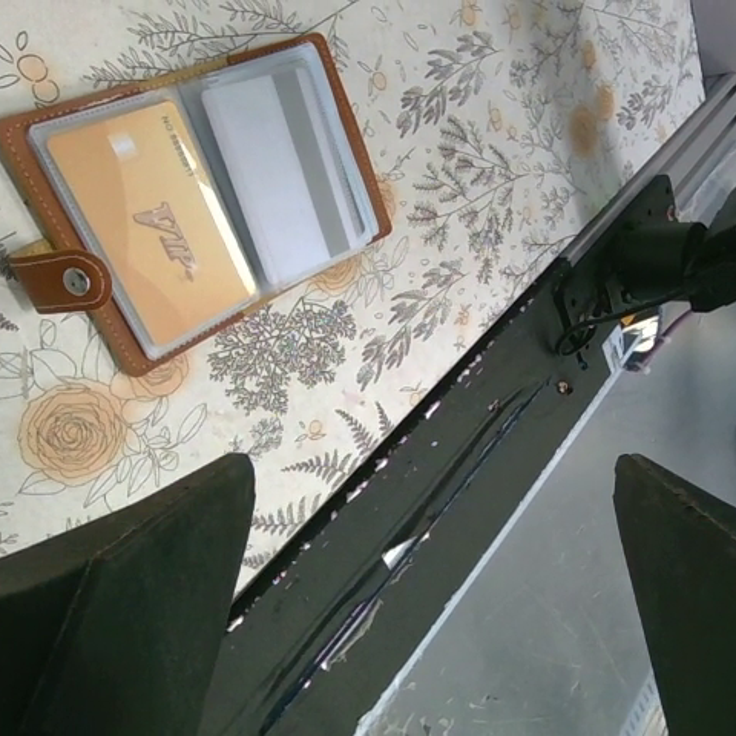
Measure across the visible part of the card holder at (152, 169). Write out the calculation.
True size: about 10.1 cm
Opposite edges: (148, 82), (226, 324)
Size in the image = sqrt((226 - 148)^2 + (324 - 82)^2) = 254 px
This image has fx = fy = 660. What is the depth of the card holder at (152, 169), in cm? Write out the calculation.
Depth = focal length * true size / size in the image = 660 * 10.1 / 254 = 26.2 cm
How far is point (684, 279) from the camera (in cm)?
49.2
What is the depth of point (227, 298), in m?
0.290
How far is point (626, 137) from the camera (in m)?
0.549
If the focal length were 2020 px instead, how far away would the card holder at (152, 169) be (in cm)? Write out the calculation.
Depth = focal length * true size / size in the image = 2020 * 10.1 / 254 = 80.3 cm
